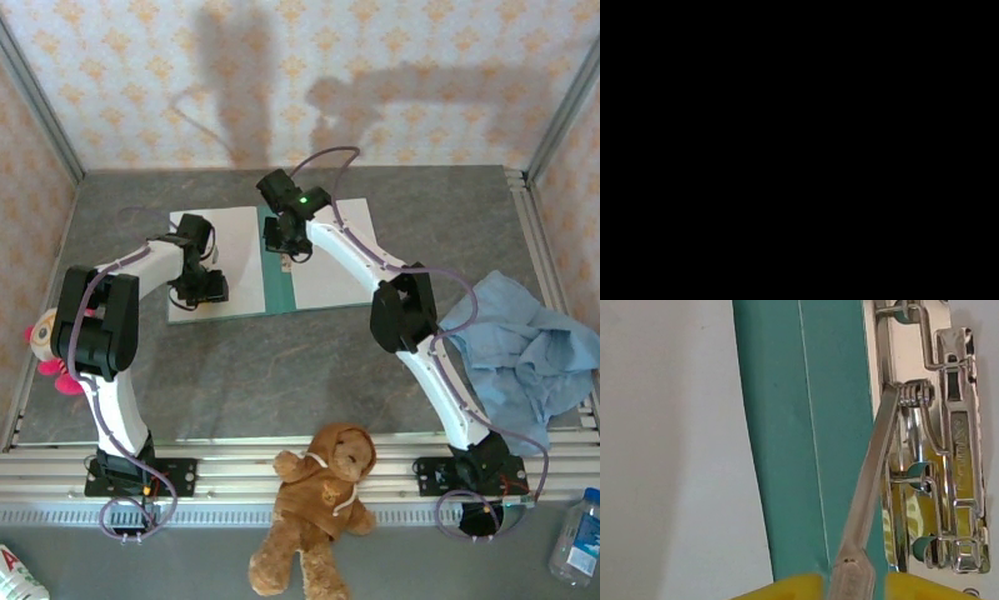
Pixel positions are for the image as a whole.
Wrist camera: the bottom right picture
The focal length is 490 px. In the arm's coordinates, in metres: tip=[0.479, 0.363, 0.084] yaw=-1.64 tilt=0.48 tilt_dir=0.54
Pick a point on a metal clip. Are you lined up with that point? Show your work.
Metal clip: pixel (948, 442)
Where the gripper would land: (860, 588)
Offset right in the picture ≈ 0.011 m
Offset up in the picture ≈ 0.023 m
Picture right, in the arm's axes = (cos(yaw), sin(yaw)) = (cos(-1.64), sin(-1.64)) = (-0.069, -0.998)
Picture up, in the arm's axes = (-sin(yaw), cos(yaw)) = (0.998, -0.069)
Move = offset right × picture right + offset up × picture up = 0.011 × (-0.069, -0.998) + 0.023 × (0.998, -0.069) = (0.022, -0.013) m
Goal = tip + move = (0.479, 0.363) + (0.022, -0.013) = (0.501, 0.350) m
Distance to move = √(0.022² + (-0.013)²) = 0.026 m
Lined up (within 0.02 m)? 0.026 ≥ 0.02, so no
